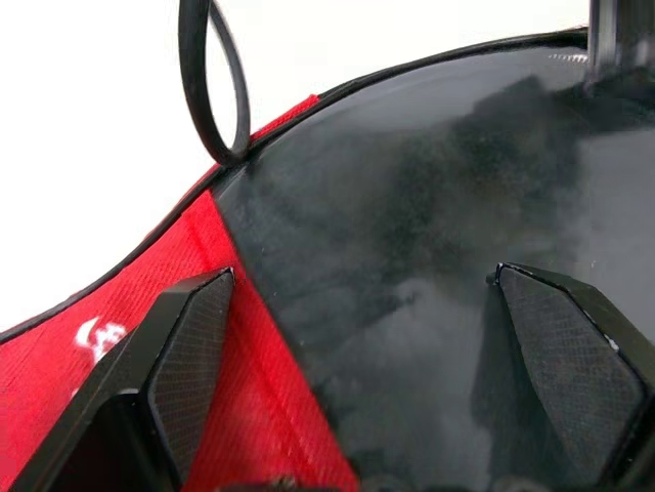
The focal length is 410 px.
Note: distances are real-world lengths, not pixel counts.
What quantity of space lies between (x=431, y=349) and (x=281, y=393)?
0.037 meters

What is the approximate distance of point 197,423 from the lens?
7.6 cm

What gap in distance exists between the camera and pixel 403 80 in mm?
148

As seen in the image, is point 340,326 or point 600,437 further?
point 340,326

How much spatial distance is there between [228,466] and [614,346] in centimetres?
7.8

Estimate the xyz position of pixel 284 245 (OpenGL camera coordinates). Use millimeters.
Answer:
(-11, 0, -111)

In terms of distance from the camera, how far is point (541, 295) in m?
0.084

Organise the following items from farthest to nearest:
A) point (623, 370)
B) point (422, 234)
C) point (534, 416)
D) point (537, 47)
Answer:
point (537, 47) > point (422, 234) > point (534, 416) > point (623, 370)

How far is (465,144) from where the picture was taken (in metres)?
0.123

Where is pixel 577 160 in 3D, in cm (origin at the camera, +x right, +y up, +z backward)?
(7.4, 2.5, -11.6)

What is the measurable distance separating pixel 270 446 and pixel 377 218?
0.209 feet

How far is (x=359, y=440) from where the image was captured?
0.084 meters

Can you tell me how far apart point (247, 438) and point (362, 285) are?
4.5 cm

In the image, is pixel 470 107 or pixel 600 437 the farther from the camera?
pixel 470 107

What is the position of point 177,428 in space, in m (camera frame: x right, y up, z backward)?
(-0.025, -0.031, -0.068)

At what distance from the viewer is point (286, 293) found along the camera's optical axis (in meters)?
0.103

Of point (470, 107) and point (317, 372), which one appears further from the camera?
point (470, 107)

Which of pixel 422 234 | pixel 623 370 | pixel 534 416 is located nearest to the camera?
pixel 623 370

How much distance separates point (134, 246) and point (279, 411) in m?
0.068

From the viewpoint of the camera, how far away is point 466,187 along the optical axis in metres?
0.117

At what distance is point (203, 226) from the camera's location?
4.86 inches

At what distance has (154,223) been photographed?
127 millimetres

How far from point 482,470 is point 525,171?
0.081 m
